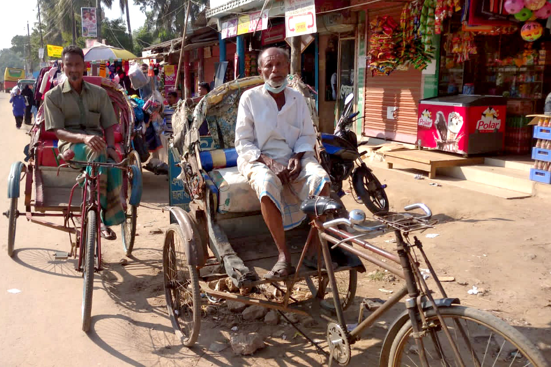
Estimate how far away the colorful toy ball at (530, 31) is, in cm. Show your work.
Edges: (520, 31), (543, 31)
Real size ~ 32.2 cm
Apparent size = 543 - 520 = 23 px
Focal length ~ 530 px
Distance = focal length * real size / apparent size = 530 * 32.2 / 23 = 742.0 cm
